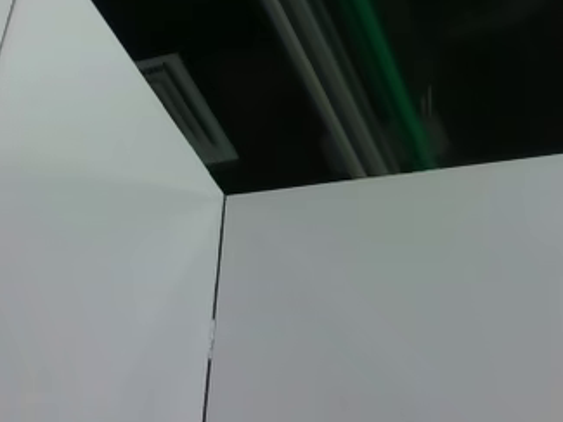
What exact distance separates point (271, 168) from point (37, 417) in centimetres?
265.4

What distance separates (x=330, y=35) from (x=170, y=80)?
478mm

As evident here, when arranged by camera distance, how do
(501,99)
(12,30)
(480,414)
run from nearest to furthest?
(12,30), (480,414), (501,99)

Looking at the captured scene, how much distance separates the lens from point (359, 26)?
303.3cm

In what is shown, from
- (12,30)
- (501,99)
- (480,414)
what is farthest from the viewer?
(501,99)

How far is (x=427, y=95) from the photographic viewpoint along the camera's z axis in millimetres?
3283

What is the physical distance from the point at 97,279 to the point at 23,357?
0.134m

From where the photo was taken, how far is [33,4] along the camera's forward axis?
2.663ft

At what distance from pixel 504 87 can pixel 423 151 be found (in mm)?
347

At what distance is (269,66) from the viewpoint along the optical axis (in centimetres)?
301.2

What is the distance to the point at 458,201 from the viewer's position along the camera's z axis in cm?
108.0

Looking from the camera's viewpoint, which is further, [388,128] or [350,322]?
[388,128]

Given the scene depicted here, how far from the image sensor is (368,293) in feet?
3.423

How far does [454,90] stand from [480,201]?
2.259 meters

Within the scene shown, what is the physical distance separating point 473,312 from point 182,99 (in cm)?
219.5

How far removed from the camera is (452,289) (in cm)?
102.4

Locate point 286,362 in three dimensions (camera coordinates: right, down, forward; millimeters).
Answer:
(4, 144, 1019)

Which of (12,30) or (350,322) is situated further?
(350,322)

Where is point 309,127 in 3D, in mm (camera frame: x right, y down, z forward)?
(85, -257, 3224)

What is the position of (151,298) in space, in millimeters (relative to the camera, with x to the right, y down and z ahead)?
(-116, 78, 939)

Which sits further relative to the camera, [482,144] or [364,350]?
[482,144]

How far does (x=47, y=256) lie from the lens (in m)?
0.775

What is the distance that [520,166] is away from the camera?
1086 millimetres
